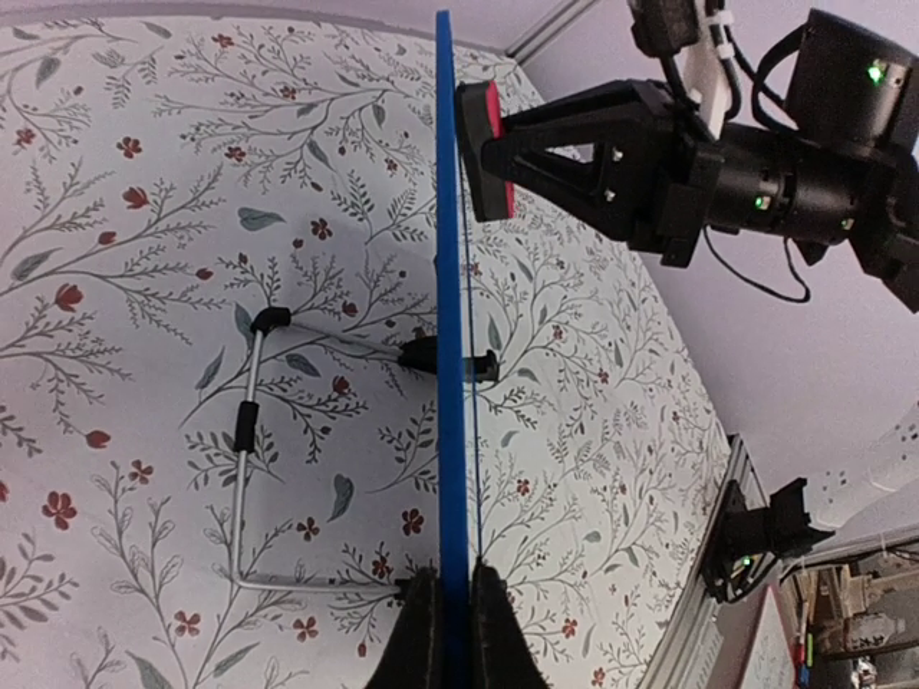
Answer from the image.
> The blue strip seen at <451, 415> is how far from the camera in m?
0.102 m
> Aligning with the blue strip seen at <451, 415>. Lateral correction? Vertical correction in m?
Left: 0.001 m, up: 0.028 m
